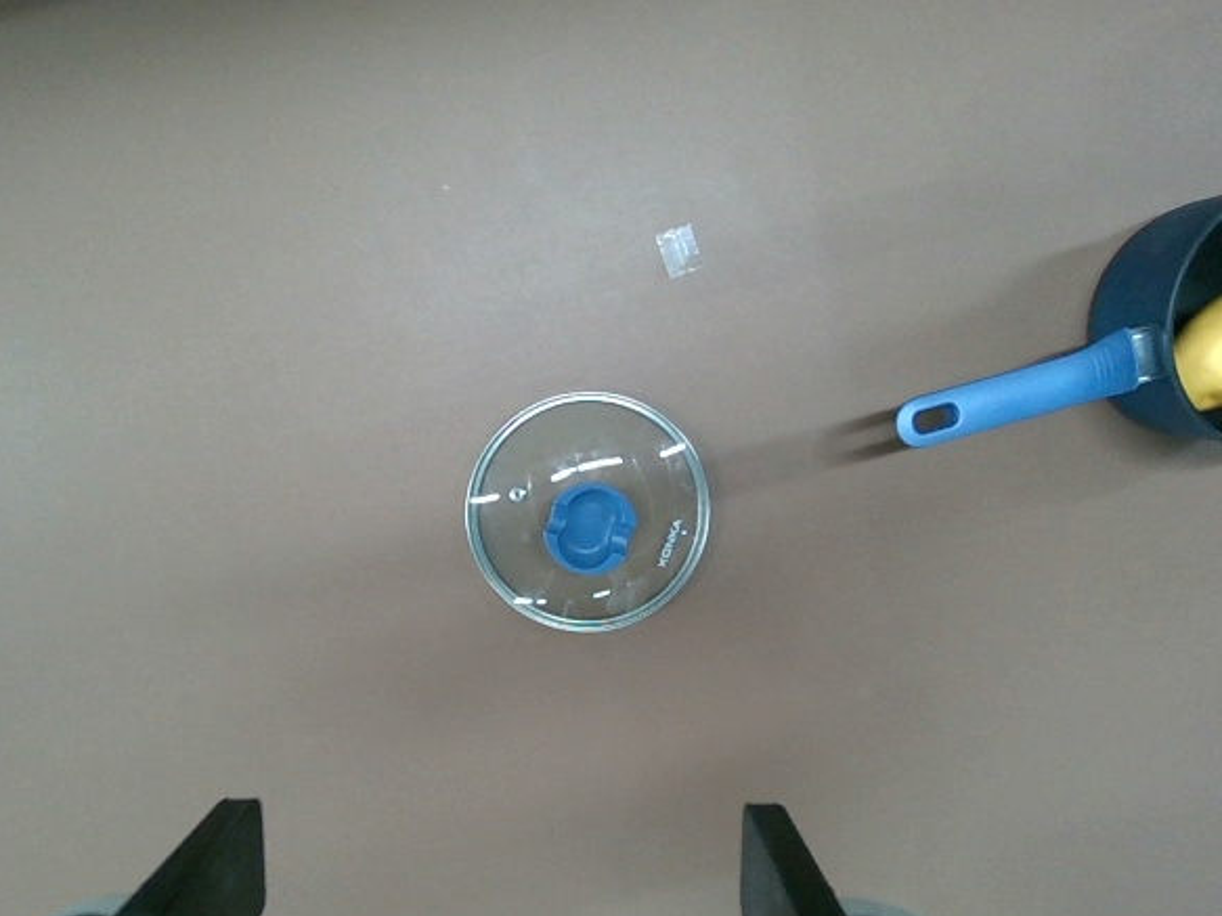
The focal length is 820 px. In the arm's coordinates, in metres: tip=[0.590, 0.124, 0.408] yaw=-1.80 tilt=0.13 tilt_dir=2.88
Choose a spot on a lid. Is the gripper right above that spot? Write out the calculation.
Lid: pixel (587, 514)
Spot straight below the gripper: (544, 475)
Error right in the picture ≈ 0.028 m
Error up in the picture ≈ -0.016 m
Picture right, in the arm's axes = (cos(yaw), sin(yaw)) = (cos(-1.80), sin(-1.80)) = (-0.227, -0.974)
Picture up, in the arm's axes = (-sin(yaw), cos(yaw)) = (0.974, -0.227)
Move = error right × picture right + error up × picture up = 0.028 × (-0.227, -0.974) + (-0.016) × (0.974, -0.227) = (-0.022, -0.024) m
Target = tip + move = (0.590, 0.124) + (-0.022, -0.024) = (0.568, 0.100) m
Distance to move = √((-0.022)² + (-0.024)²) = 0.033 m
Lined up (within 0.02 m)? 0.033 ≥ 0.02, so no
